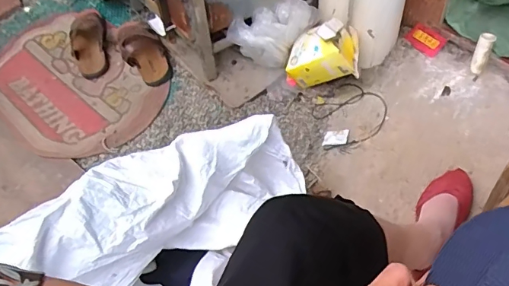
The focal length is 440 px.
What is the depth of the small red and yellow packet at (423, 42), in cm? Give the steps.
Opposite edges: (409, 29), (440, 51)
True size parallel to the image plane: about 8.5 cm
Apparent size = sqrt((440 - 409)^2 + (51 - 29)^2) = 38 px
Distance = focal length * true size / apparent size = 440 * 8.5 / 38 = 98.4 cm
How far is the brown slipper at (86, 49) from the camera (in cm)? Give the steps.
Opposite edges: (86, 11), (90, 79)
True size parallel to the image plane: about 18.7 cm
Apparent size = sqrt((90 - 86)^2 + (79 - 11)^2) = 68 px
Distance = focal length * true size / apparent size = 440 * 18.7 / 68 = 121.0 cm
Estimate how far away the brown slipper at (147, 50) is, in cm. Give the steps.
Opposite edges: (119, 27), (169, 80)
True size parallel to the image plane: about 18.9 cm
Apparent size = sqrt((169 - 119)^2 + (80 - 27)^2) = 73 px
Distance = focal length * true size / apparent size = 440 * 18.9 / 73 = 113.9 cm
